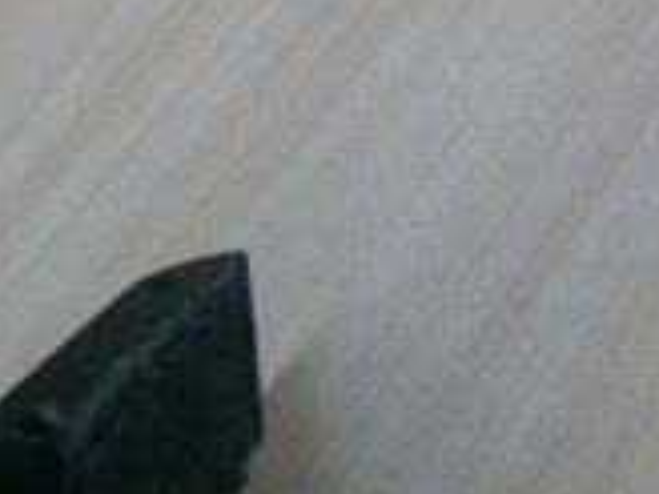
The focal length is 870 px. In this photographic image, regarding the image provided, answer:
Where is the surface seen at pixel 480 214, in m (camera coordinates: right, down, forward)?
(0.020, -0.004, 0.114)

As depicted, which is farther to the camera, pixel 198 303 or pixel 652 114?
pixel 652 114

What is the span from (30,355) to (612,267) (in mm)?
73

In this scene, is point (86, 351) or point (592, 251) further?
point (592, 251)

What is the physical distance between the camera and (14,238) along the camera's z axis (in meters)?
0.12

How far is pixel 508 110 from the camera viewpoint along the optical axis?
122mm

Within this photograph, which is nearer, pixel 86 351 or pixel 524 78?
pixel 86 351

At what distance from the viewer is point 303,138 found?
12.5cm

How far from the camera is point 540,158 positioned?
117mm

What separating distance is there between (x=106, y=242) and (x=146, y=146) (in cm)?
1.5

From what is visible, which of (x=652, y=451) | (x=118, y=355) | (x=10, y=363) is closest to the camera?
(x=118, y=355)

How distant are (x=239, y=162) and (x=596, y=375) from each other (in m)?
0.06

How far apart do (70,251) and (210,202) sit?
19mm

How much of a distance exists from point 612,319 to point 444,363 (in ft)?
0.07

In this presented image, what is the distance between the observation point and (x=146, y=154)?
0.13 metres

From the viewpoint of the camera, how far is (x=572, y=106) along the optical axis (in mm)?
120

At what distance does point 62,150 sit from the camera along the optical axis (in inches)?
5.17

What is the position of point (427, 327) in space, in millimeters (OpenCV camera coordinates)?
(12, 10, 108)

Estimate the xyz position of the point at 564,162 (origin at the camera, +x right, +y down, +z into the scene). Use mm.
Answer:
(32, -12, 116)

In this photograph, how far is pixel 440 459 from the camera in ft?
0.33

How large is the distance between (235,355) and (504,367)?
34 millimetres

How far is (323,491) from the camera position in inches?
3.98

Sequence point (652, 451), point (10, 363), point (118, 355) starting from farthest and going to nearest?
point (10, 363) > point (652, 451) > point (118, 355)
